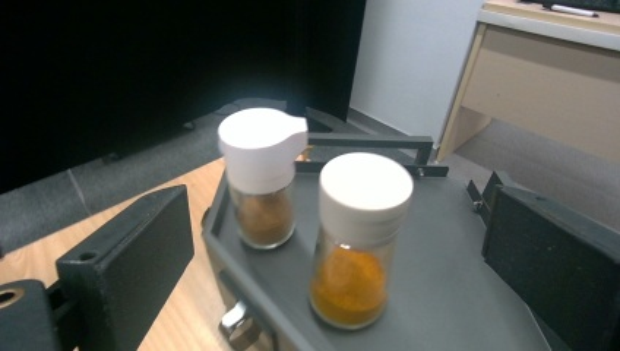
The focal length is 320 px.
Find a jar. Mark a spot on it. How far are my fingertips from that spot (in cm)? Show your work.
Where the fingertips would meet: pixel (334, 200), depth ≈ 11.2 cm
Jar: pixel (364, 182), depth ≈ 18.7 cm
Ahead = object depth − fingertip depth = 18.7 − 11.2 = 7.5 cm
Right of the fingertips ≈ 2.4 cm
Down from the fingertips ≈ -0.5 cm
Straight-line distance = √(ahead² + right² + down²) = √(7.5² + 2.4² + (-0.5)²) = 7.9 cm
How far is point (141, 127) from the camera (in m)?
1.598
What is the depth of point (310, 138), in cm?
40.7
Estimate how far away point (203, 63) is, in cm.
165.8
